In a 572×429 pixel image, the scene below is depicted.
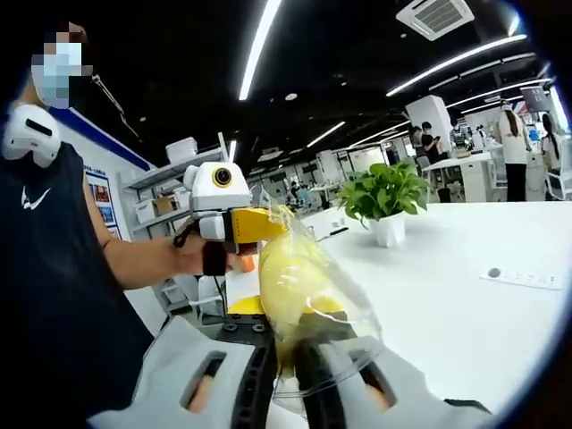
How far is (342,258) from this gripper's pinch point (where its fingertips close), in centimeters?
63.7

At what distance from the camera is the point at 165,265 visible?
0.259m

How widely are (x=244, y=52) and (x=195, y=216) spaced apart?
237.7 cm

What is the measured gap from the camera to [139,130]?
2.198m

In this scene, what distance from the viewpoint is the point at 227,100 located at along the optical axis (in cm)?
258.7

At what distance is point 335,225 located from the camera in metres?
1.179

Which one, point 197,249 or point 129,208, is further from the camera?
point 129,208

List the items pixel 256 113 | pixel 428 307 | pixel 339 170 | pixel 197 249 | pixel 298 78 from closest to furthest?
pixel 197 249
pixel 428 307
pixel 298 78
pixel 256 113
pixel 339 170

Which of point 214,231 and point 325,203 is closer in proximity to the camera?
point 214,231

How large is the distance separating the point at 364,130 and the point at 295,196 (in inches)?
120.34

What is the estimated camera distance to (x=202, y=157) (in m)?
1.985

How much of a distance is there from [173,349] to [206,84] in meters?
2.800

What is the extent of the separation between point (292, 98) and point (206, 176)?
3658 millimetres

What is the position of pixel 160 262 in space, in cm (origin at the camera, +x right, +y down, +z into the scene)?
(-21.5, 8.7, 25.8)

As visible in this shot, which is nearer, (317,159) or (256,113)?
(256,113)

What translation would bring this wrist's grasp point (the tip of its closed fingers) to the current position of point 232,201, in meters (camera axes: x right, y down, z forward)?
(-0.079, -0.067, 0.100)

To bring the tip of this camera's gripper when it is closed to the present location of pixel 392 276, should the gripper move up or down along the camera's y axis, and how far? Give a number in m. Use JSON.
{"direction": "down", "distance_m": 0.136}

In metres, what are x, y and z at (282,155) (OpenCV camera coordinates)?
(-0.145, -1.730, 5.668)

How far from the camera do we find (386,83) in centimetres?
293.0

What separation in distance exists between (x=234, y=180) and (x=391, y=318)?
41.1cm

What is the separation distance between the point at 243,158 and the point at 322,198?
2708 millimetres

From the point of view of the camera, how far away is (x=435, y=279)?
354mm

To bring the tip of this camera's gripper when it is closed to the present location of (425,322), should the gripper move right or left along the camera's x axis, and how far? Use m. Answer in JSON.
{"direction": "right", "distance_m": 0.269}

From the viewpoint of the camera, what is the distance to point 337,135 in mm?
5415

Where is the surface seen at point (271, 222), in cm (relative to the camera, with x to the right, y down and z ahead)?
(-1.1, 0.8, 12.8)

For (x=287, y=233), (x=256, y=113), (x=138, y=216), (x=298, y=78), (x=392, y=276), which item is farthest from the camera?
(x=256, y=113)

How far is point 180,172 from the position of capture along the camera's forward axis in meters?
2.188
